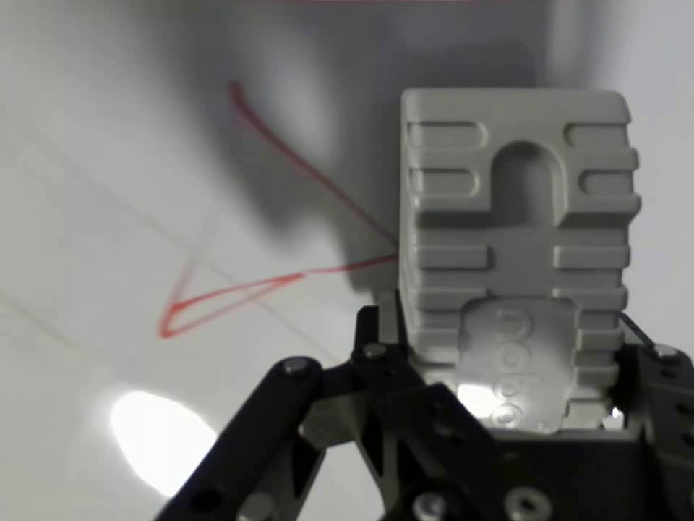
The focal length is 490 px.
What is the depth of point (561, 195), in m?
0.12
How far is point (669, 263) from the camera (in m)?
0.19
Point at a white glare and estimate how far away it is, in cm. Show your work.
Position in the image: (165, 438)
Endpoints: (131, 466), (179, 403)
Size in pixels = sqrt((179 - 131)^2 + (466 - 403)^2) = 79 px
Actual size: about 2.8 cm
Depth = focal length * actual size / size in pixels = 490 * 2.8 / 79 = 17.4 cm
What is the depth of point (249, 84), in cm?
13.9
